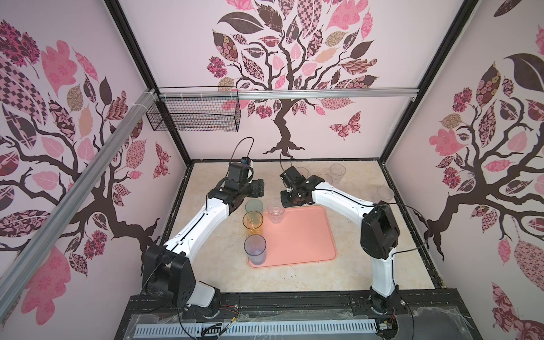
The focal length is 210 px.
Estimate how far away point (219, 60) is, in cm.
84.1
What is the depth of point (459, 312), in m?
0.744
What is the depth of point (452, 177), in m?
0.799
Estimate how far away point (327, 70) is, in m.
0.886
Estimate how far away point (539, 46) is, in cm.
53.2
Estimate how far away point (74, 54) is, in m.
0.570
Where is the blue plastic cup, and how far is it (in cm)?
(255, 244), 80.3 cm
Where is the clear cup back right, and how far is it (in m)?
(336, 172), 1.127 m
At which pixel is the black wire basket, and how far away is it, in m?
(174, 109), 0.961 m
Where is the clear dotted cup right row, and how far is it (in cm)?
(386, 193), 100.7 cm
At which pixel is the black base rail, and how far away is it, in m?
(426, 308), 0.752 m
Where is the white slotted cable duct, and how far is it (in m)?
(193, 328), 0.717 m
